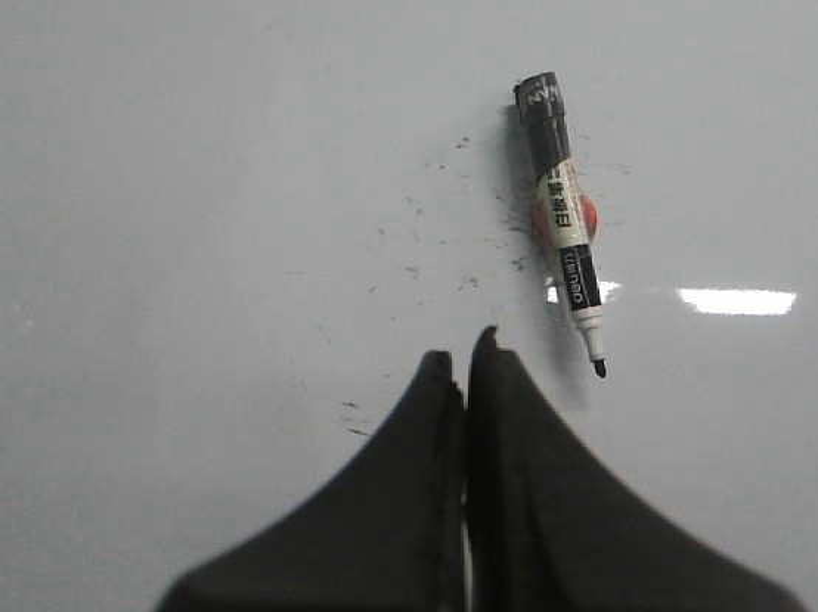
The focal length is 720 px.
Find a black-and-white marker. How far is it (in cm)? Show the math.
Position in the image: (561, 235)
Edge pixels: (538, 75), (582, 335)
Apparent span = sqrt((582 - 538)^2 + (335 - 75)^2) = 264 px
Real span ≈ 12.0 cm
Depth = focal length * real span / apparent span = 720 * 12.0 / 264 = 32.7 cm
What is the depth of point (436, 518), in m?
0.072
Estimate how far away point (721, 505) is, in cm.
32.8
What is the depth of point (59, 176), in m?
0.365
